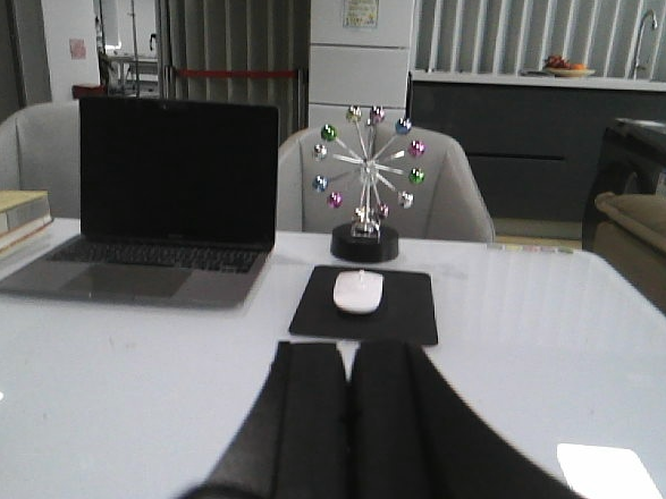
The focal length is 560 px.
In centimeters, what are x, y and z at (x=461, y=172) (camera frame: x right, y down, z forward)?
(23.1, -13.8, 100.0)

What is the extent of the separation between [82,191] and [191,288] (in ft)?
0.977

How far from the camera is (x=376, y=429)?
0.298 ft

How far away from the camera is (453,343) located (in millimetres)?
601

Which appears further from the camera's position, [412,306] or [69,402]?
[412,306]

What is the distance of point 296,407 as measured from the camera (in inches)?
3.67

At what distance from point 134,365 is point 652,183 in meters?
1.694

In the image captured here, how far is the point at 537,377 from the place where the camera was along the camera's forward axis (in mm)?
544

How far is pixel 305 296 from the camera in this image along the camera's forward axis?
0.694m

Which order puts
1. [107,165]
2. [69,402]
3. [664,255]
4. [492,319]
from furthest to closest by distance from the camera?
[664,255] > [107,165] > [492,319] > [69,402]

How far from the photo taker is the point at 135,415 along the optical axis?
1.545ft

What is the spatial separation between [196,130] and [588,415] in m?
0.622

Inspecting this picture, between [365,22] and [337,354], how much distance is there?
3192 millimetres

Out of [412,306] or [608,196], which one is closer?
[412,306]

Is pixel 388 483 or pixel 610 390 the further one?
pixel 610 390

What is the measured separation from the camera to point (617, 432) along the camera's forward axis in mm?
469

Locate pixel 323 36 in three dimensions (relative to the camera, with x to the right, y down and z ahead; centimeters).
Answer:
(-5.1, -119.4, 311.2)

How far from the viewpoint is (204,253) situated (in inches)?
31.58

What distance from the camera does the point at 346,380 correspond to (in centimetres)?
10.5

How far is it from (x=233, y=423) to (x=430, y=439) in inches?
16.07

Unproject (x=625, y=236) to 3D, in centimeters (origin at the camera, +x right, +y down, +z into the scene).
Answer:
(77.2, -3.5, 147.7)

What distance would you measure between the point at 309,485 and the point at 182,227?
809 mm

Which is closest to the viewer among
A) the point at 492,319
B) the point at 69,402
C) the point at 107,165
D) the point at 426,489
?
the point at 426,489
